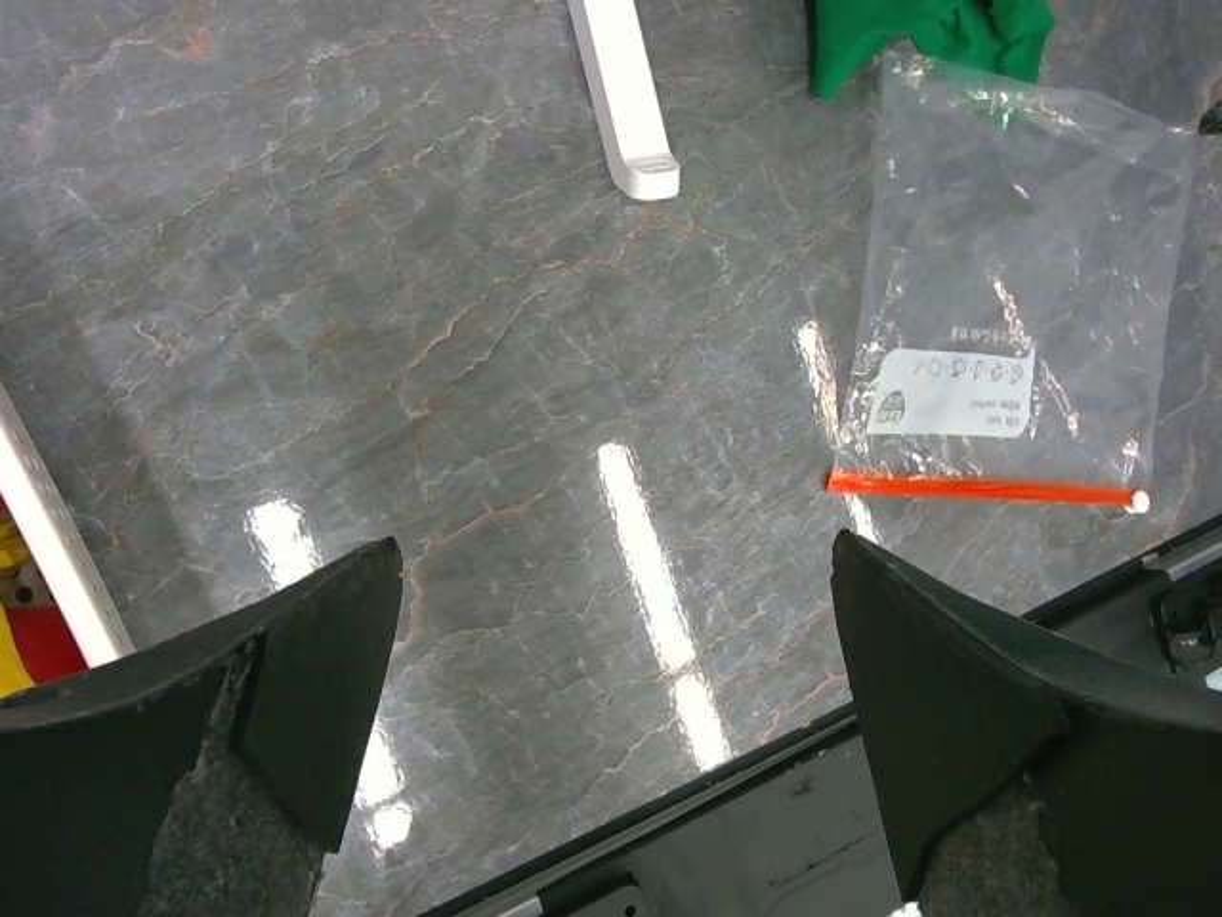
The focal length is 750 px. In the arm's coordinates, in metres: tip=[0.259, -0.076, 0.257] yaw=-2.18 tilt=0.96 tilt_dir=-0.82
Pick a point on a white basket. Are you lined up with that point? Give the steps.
White basket: pixel (35, 505)
Spot straight below the gripper: (481, 520)
Error right in the picture ≈ -0.160 m
Error up in the picture ≈ 0.009 m
Picture right, in the arm's axes = (cos(yaw), sin(yaw)) = (cos(-2.18), sin(-2.18)) = (-0.572, -0.820)
Picture up, in the arm's axes = (-sin(yaw), cos(yaw)) = (0.820, -0.572)
Move = error right × picture right + error up × picture up = -0.160 × (-0.572, -0.820) + 0.009 × (0.820, -0.572) = (0.099, 0.126) m
Goal = tip + move = (0.259, -0.076) + (0.099, 0.126) = (0.358, 0.050) m
Distance to move = √(0.099² + 0.126²) = 0.160 m
Lined up (within 0.02 m)? 0.160 ≥ 0.02, so no
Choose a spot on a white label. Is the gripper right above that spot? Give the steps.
White label: pixel (944, 392)
Spot straight below the gripper: (481, 520)
Error right in the picture ≈ 0.293 m
Error up in the picture ≈ 0.079 m
Picture right, in the arm's axes = (cos(yaw), sin(yaw)) = (cos(-2.18), sin(-2.18)) = (-0.572, -0.820)
Picture up, in the arm's axes = (-sin(yaw), cos(yaw)) = (0.820, -0.572)
Move = error right × picture right + error up × picture up = 0.293 × (-0.572, -0.820) + 0.079 × (0.820, -0.572) = (-0.103, -0.285) m
Goal = tip + move = (0.259, -0.076) + (-0.103, -0.285) = (0.156, -0.361) m
Distance to move = √((-0.103)² + (-0.285)²) = 0.303 m
Lined up (within 0.02 m)? 0.303 ≥ 0.02, so no
